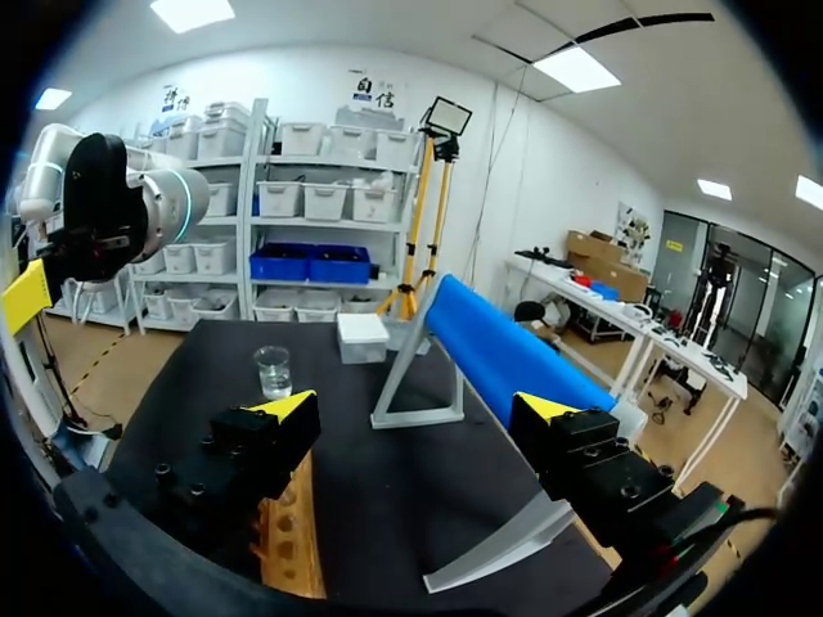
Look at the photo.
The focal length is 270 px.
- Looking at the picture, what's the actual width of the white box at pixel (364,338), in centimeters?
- 10.9 centimeters or so.
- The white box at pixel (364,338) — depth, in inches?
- Close to 22.5 inches.
